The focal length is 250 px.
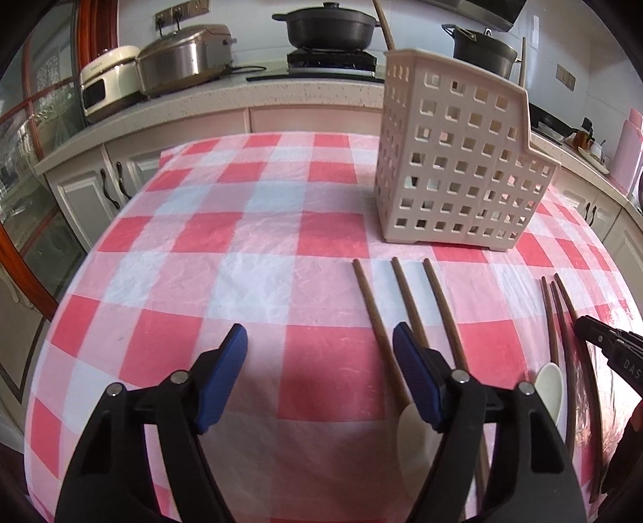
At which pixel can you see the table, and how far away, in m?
(249, 258), 0.187 m

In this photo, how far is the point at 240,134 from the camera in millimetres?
393

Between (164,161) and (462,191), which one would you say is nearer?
(462,191)

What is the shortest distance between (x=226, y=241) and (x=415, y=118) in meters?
0.17

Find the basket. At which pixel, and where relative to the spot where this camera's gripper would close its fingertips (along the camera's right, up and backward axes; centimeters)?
(462, 169), offset (10.0, 10.2, -1.4)

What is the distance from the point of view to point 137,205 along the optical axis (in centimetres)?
24.8

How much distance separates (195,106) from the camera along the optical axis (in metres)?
0.33

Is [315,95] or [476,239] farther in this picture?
[315,95]

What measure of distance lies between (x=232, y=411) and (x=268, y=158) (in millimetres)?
306

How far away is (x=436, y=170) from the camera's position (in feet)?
0.48

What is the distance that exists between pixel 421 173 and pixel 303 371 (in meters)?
0.14

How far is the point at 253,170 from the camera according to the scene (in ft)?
0.95

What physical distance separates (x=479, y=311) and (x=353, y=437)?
0.12m

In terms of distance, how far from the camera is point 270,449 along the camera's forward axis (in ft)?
0.32

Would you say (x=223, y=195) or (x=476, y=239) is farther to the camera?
(x=223, y=195)

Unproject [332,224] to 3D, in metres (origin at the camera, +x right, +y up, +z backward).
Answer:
(0.010, 0.036, -0.216)

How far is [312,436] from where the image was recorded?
10.4 cm

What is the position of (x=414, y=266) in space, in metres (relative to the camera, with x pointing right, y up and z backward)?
(0.073, -0.002, -0.184)

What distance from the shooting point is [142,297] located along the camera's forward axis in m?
0.16
